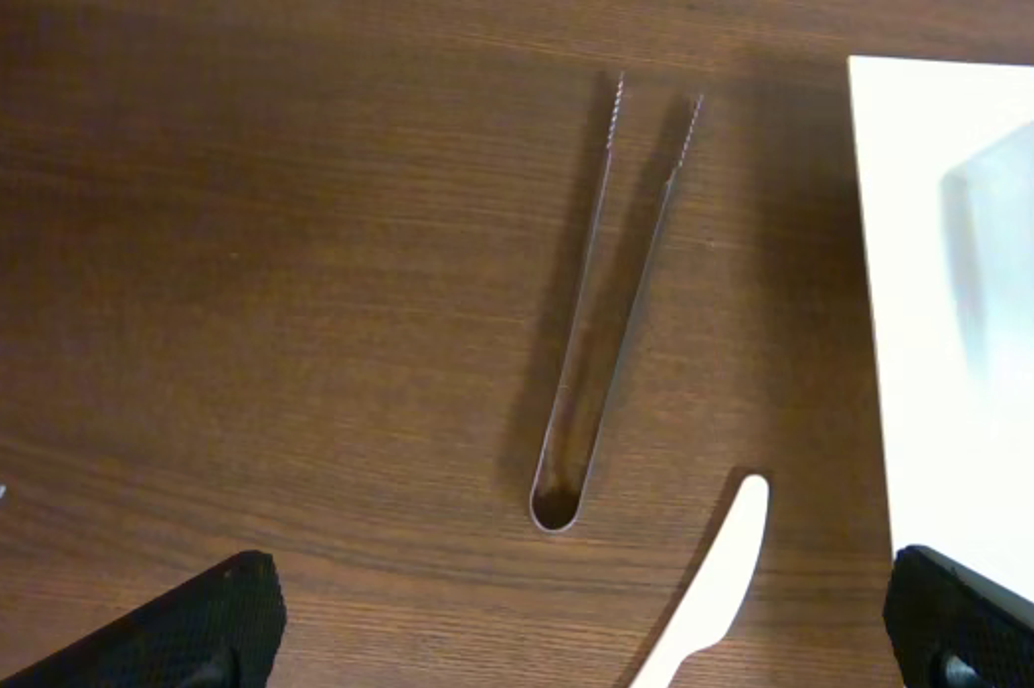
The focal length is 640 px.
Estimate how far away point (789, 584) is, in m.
0.278
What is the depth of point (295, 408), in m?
0.290
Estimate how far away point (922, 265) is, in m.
0.311
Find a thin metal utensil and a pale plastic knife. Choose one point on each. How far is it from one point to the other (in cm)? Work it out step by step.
Thin metal utensil: pixel (558, 487), depth ≈ 28.6 cm
Pale plastic knife: pixel (708, 609), depth ≈ 27.2 cm
Offset across the image ≈ 8.1 cm
Depth offset = 28.6 − 27.2 = 1.4 cm
Straight-line distance = √(offset across the image² + depth offset²) = √(8.1² + 1.4²) = 8.2 cm
